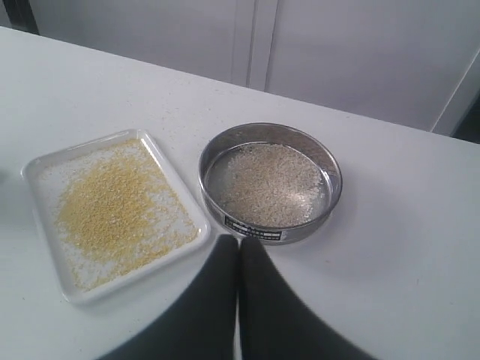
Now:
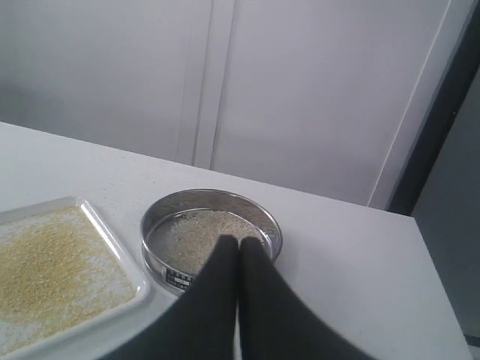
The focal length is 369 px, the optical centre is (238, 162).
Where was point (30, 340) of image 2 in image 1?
[109, 277]
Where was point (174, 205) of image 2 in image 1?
[230, 137]
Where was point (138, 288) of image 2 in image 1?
[199, 229]
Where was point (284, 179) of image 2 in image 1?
[348, 89]
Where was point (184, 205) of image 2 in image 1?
[240, 136]
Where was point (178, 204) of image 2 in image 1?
[234, 135]
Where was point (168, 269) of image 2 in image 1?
[225, 215]
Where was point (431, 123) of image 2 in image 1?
out of view
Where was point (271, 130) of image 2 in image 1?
[336, 34]
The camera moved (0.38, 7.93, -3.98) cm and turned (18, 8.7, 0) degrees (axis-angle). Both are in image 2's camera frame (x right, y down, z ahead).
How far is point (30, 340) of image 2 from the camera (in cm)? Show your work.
Match in image 1: (109, 277)
Lens distortion: small
With the camera's turn undone = (109, 277) rotated by (-18, -8.7, 0) degrees = (11, 440)
Shift in y = 440 - 340 = 100 px
Pixels from centre = 440 - 162 = 278 px
Depth = (focal length × move down - pixels from centre × move ahead) / shift = (369 × 7.93 - 278 × (-3.98)) / 100 = (2926.17 - (-1106.44)) / 100 = 4032.61 / 100 = 40.3 cm
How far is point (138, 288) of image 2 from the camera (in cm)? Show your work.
Match in image 1: (199, 229)
Lens distortion: small
With the camera's turn undone = (199, 229) rotated by (-18, -8.7, 0) degrees = (132, 365)
Shift in y = 365 - 288 = 77 px
Pixels from centre = 365 - 162 = 203 px
Depth = (focal length × move down - pixels from centre × move ahead) / shift = (369 × 7.93 - 203 × (-3.98)) / 77 = (2926.17 - (-807.94)) / 77 = 3734.11 / 77 = 48.5 cm
